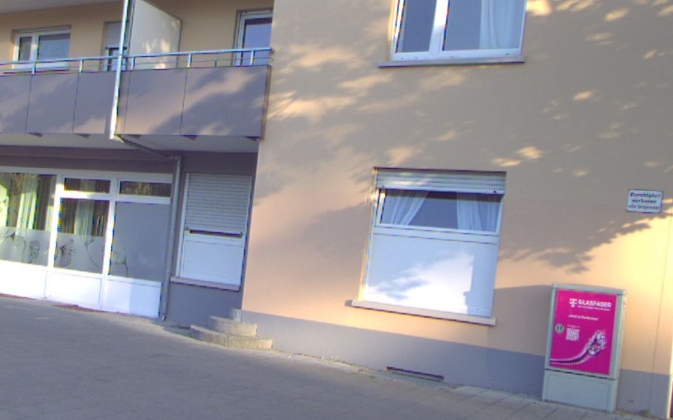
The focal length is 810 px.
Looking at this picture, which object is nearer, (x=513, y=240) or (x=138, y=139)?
(x=513, y=240)

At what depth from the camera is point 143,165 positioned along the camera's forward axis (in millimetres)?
15109

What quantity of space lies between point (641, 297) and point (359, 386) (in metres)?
3.34

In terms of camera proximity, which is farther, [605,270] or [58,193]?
[58,193]

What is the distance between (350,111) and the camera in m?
11.7

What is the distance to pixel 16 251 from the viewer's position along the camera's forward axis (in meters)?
16.3

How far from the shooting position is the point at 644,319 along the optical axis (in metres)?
9.90

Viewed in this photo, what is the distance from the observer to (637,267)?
10000 mm

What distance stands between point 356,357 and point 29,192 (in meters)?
9.20

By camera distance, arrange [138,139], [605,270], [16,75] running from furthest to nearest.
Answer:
1. [16,75]
2. [138,139]
3. [605,270]

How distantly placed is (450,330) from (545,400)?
1459 millimetres

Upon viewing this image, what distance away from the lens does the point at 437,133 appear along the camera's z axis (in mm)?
11117

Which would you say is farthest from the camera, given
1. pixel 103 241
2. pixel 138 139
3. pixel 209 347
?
pixel 103 241

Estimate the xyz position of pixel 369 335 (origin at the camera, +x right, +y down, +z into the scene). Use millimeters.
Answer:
(421, 1647, 11194)

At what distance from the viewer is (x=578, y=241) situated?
405 inches

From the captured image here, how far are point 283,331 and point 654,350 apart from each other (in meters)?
4.71

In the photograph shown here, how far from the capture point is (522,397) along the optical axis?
10136 mm

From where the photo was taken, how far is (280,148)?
1207 centimetres

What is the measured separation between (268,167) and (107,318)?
4097 millimetres

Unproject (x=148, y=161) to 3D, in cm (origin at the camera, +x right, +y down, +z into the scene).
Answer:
(-348, -88, 1480)

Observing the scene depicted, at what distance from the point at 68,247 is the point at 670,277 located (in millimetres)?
10890

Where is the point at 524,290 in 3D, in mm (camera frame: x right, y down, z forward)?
(2243, 963, 10458)

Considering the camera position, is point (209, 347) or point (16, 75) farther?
point (16, 75)
